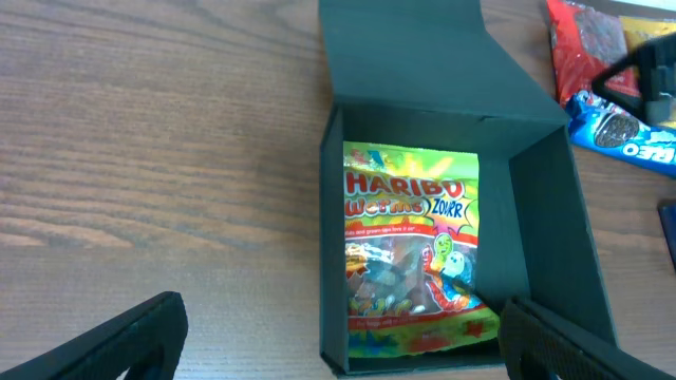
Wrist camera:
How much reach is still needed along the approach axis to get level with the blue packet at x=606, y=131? roughly 26.6 centimeters
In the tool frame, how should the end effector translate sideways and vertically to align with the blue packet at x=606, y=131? 27.0 centimeters to the right, 2.5 centimeters down
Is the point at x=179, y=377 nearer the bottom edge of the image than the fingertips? yes
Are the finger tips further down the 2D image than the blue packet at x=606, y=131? yes
